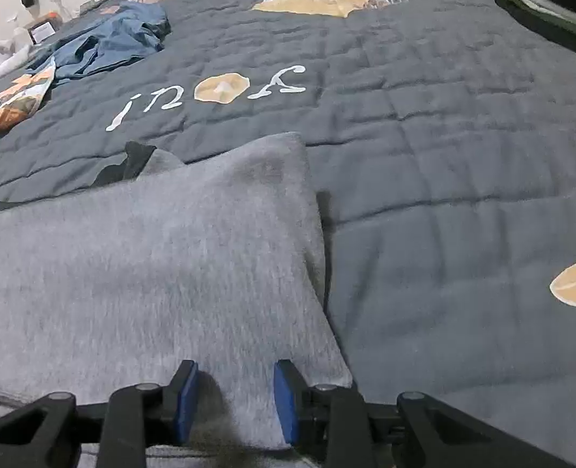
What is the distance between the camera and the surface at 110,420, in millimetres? The camera is 72 millimetres from the surface at 110,420.
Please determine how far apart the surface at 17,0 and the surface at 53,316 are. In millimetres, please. Somewhere around 2137 millimetres.
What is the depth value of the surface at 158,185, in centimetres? About 19.5 centimetres from the camera.
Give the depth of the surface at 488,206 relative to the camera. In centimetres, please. Estimated at 21.7 centimetres.
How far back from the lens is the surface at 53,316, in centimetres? It's 15.6 centimetres away.
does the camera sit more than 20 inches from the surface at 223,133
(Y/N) N.
